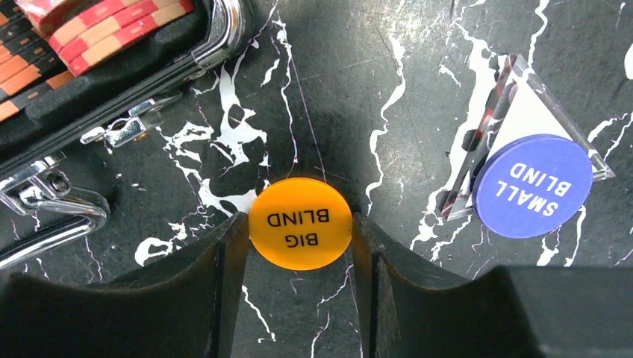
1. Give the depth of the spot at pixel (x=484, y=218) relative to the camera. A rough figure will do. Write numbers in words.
fourteen centimetres
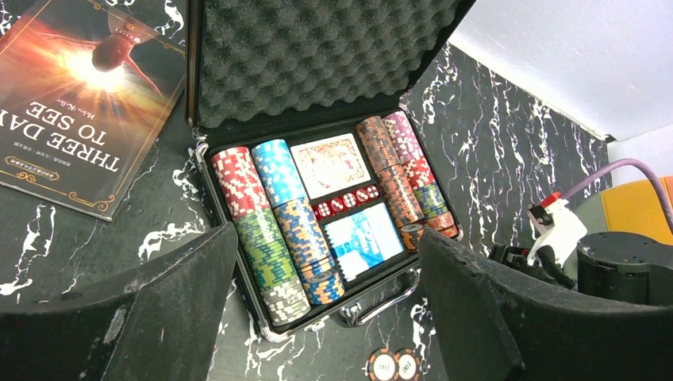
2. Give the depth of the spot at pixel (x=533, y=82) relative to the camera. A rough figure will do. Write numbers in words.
seventy-two centimetres
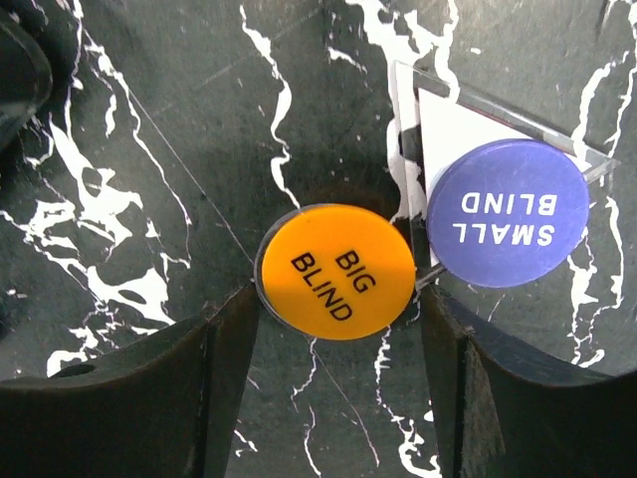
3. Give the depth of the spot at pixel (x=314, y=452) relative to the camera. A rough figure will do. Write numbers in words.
nineteen centimetres
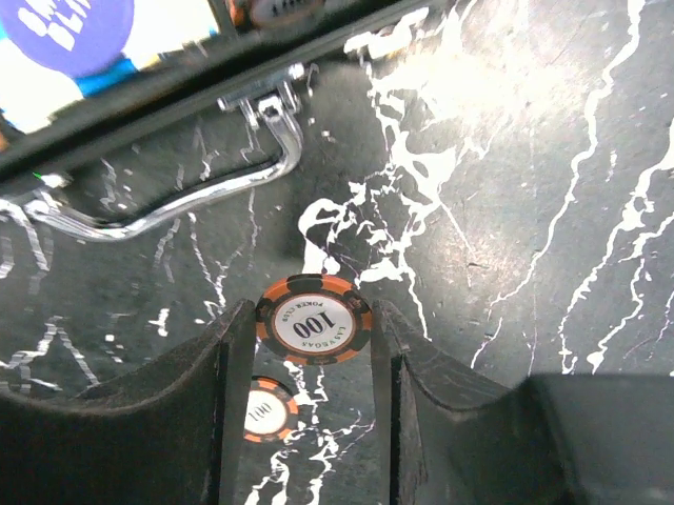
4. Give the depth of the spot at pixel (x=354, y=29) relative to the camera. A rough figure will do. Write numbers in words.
fifteen centimetres
